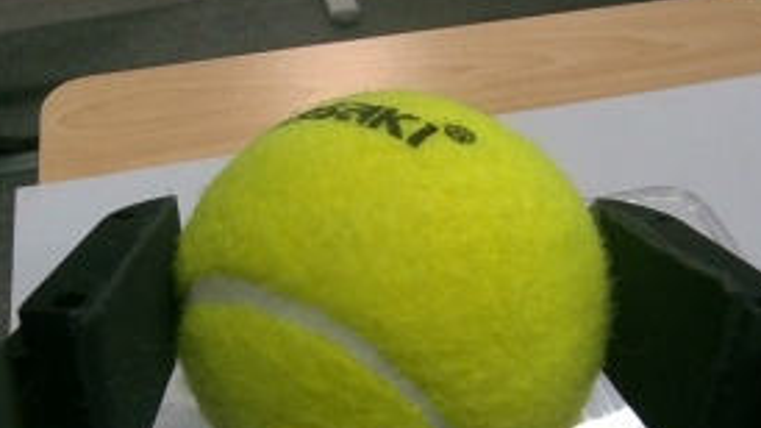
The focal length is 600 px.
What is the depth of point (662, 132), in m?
0.29
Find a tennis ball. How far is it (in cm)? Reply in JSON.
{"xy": [390, 257], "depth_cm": 7.7}
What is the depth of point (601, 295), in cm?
9.2
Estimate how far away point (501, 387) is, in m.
0.08
